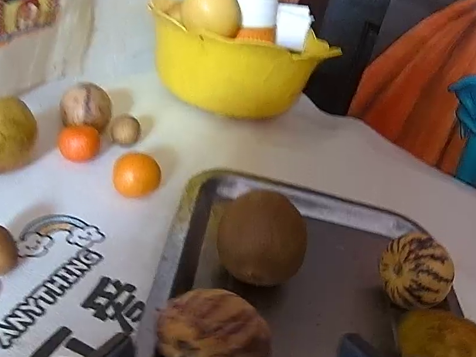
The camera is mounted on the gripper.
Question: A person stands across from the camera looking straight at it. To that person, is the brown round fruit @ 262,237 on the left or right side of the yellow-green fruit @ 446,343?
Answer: Right.

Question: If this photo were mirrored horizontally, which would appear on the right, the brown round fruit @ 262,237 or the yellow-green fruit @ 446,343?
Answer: The brown round fruit.

